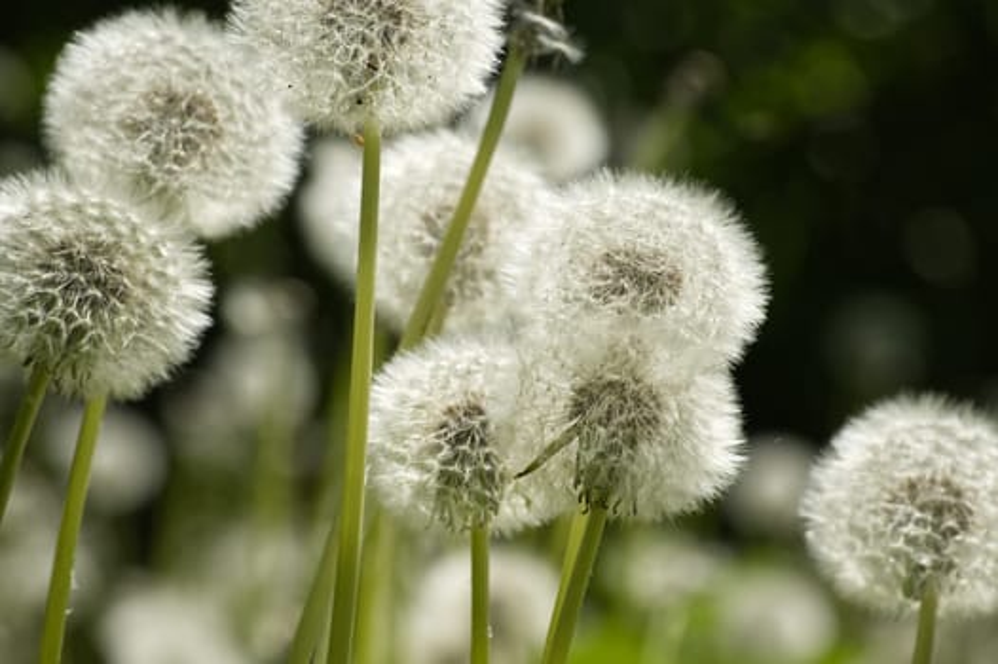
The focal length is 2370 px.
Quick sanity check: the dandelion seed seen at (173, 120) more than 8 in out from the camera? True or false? True.
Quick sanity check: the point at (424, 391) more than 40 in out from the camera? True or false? False.
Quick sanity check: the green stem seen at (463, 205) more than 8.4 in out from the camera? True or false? True.
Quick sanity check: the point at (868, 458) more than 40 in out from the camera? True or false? False.
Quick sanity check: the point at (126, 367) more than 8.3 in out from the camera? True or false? True.
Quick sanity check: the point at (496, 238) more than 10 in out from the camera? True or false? True.
